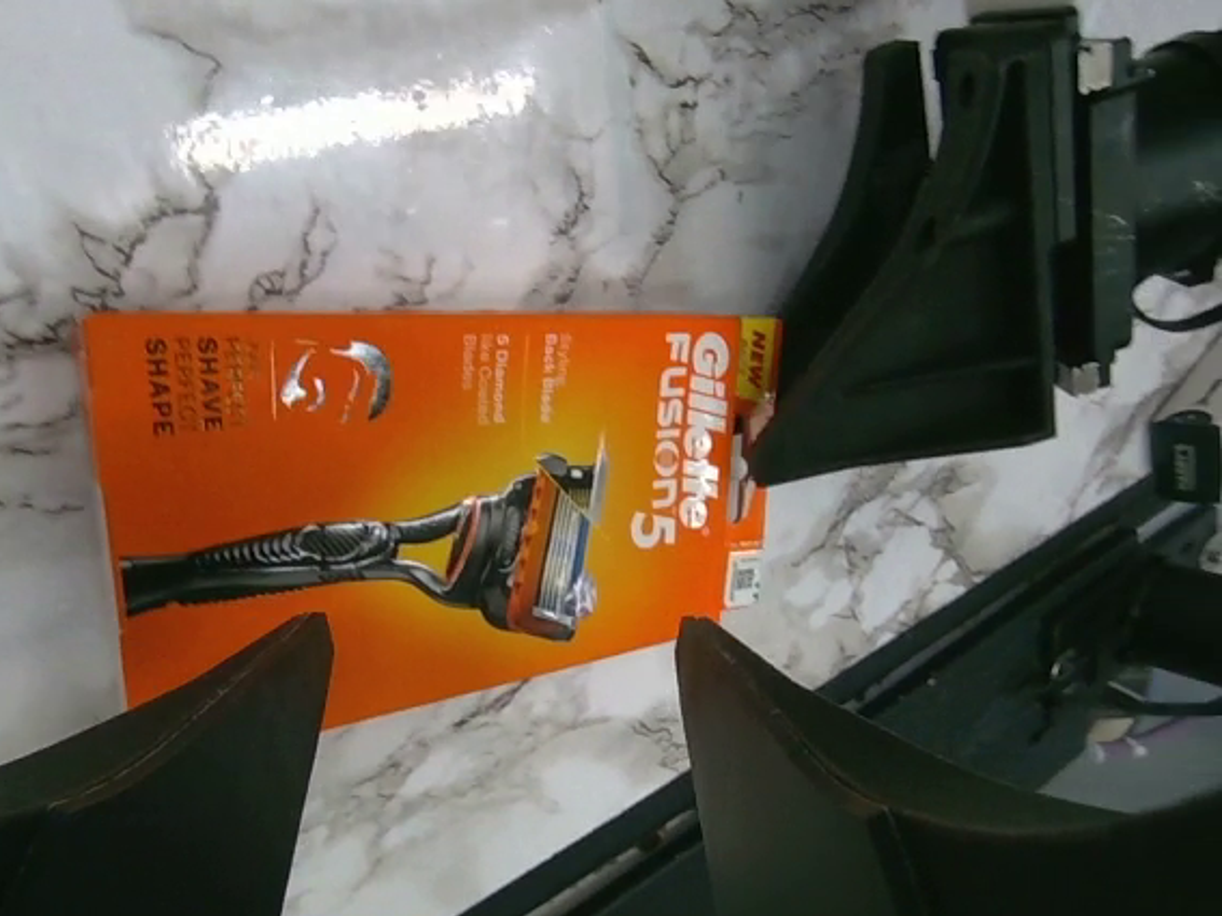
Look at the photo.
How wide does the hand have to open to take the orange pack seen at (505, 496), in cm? 9.8 cm
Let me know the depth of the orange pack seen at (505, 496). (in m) 0.221 m
